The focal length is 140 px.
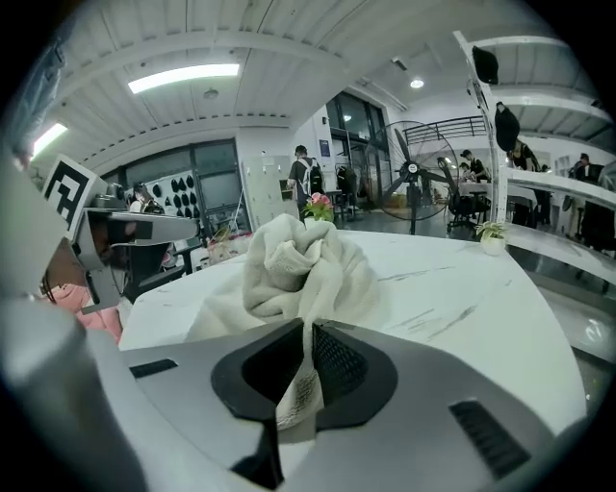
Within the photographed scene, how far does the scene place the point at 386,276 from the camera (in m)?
0.229

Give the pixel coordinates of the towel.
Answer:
(298,259)

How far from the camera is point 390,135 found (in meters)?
0.873

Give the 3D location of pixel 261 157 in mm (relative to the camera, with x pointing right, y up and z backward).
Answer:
(-860, 1652, -2310)

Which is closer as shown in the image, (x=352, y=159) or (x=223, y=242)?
(x=223, y=242)

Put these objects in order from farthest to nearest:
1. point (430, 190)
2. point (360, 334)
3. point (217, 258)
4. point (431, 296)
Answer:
point (217, 258), point (430, 190), point (431, 296), point (360, 334)

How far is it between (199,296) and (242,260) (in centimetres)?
17.3

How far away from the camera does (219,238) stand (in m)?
2.541

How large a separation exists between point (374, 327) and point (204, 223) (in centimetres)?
343.4

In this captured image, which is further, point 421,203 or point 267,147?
point 267,147

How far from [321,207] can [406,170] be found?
89.7cm

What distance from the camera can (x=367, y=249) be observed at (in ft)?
1.173

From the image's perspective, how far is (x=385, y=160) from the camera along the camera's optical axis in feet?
3.246

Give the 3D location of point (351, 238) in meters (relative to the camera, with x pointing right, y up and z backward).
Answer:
(0.138, 0.030, -0.456)

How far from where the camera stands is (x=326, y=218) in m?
0.528

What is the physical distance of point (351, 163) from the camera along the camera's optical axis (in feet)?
13.807

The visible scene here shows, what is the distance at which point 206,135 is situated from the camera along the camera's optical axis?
2102 millimetres

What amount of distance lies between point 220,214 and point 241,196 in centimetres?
58.1
